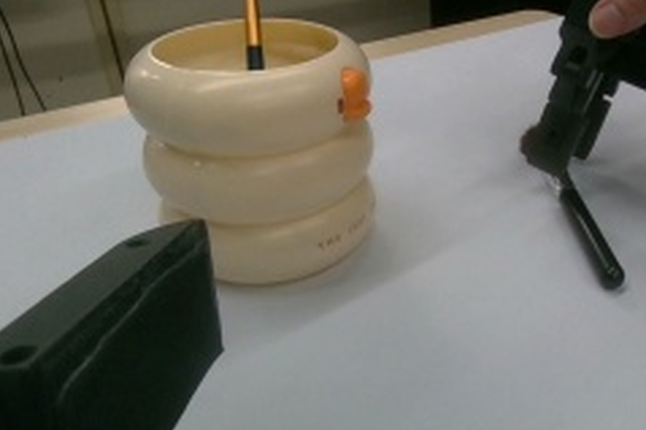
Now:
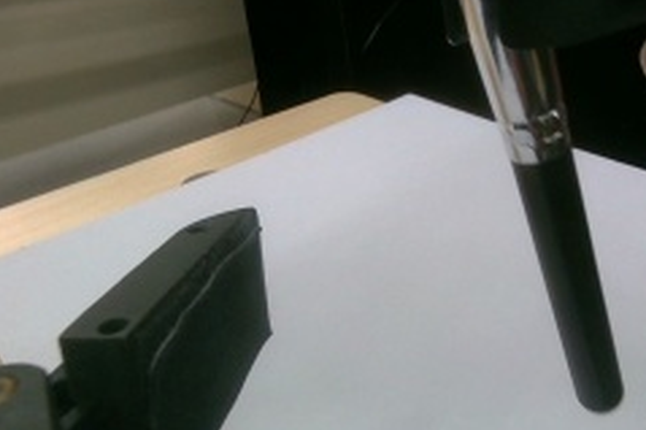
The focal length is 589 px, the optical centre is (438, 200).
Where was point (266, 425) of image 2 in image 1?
[503, 186]
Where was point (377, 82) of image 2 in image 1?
hidden
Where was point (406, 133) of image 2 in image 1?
hidden
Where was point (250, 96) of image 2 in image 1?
hidden
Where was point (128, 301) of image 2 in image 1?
on the gripper
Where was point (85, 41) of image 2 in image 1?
out of view
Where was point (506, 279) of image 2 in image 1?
out of view
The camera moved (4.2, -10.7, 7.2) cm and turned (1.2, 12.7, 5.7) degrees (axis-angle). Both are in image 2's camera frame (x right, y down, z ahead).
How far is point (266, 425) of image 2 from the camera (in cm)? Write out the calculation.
In image 1: (503, 186)
Lens distortion: small
With the camera's turn undone = (503, 186) rotated by (-1.2, -12.7, -5.7) degrees = (371, 198)
Disparity in y = 198 - 425 = -227 px
Pixels from centre = 198 - 200 = -2 px
Depth = (focal length * move down - pixels from centre * move ahead) / disparity = (589 * (-10.7) - (-2) * 7.2) / (-227) = (-6302.3 - (-14.4)) / (-227) = -6287.9 / (-227) = 27.7 cm
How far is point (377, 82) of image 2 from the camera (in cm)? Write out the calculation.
In image 1: hidden, so can't triangulate
Depth by eye: about 152.4 cm
